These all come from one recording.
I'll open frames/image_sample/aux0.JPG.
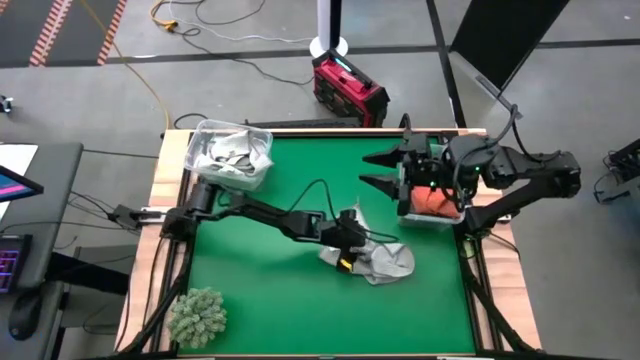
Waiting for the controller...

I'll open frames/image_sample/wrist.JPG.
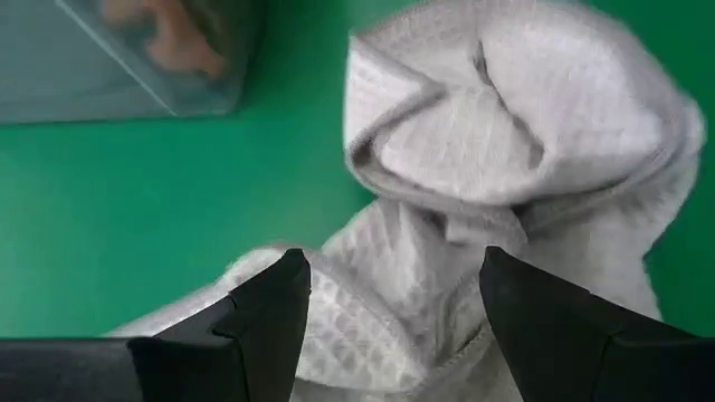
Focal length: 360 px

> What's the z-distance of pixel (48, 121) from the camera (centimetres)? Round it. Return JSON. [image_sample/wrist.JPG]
{"result_cm": 23}
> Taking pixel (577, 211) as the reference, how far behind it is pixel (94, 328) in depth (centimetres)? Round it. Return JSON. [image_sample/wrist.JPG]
{"result_cm": 5}
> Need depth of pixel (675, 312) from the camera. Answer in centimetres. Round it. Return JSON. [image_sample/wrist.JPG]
{"result_cm": 15}
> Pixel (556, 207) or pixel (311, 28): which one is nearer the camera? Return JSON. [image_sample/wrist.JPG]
{"result": "pixel (556, 207)"}
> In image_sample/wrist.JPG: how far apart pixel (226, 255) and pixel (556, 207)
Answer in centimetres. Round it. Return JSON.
{"result_cm": 15}
